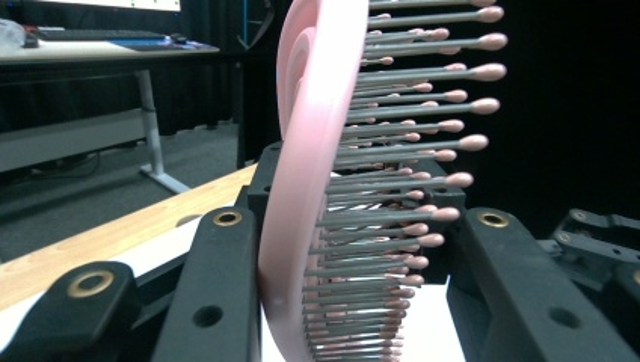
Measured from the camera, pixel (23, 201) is 59.2 inches away.
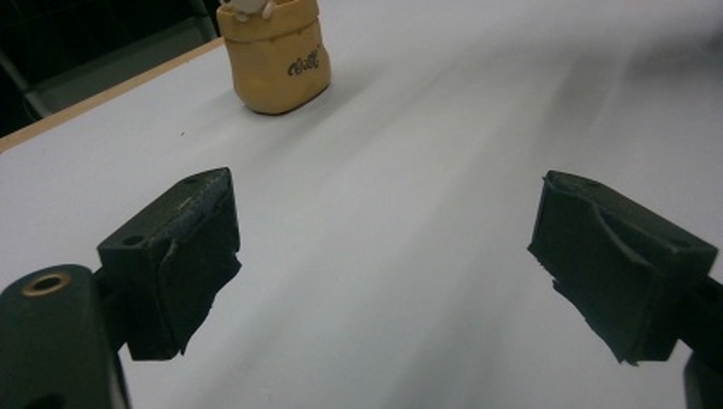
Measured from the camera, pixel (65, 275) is 2.6 inches away.
